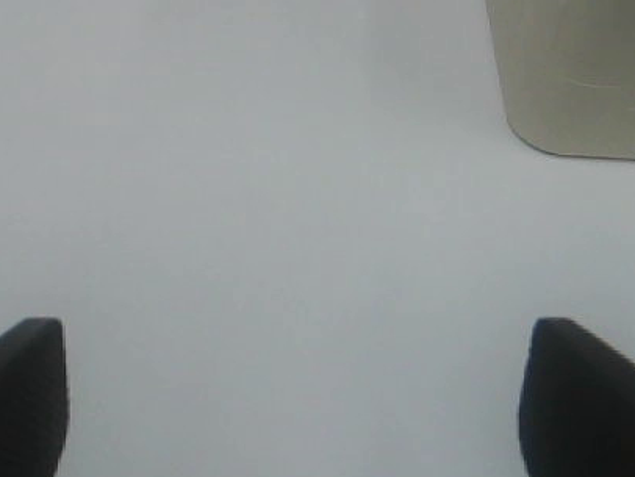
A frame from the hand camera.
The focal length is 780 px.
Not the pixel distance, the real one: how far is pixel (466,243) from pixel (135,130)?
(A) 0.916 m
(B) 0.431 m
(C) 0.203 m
C
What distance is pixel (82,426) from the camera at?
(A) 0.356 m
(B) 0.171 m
A
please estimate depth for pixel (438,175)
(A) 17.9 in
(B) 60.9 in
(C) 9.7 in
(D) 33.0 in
A
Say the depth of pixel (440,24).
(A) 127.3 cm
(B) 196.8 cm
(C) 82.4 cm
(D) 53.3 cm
D
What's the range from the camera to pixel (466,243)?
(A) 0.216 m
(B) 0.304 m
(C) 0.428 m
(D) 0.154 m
C
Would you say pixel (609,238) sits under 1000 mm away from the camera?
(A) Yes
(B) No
A
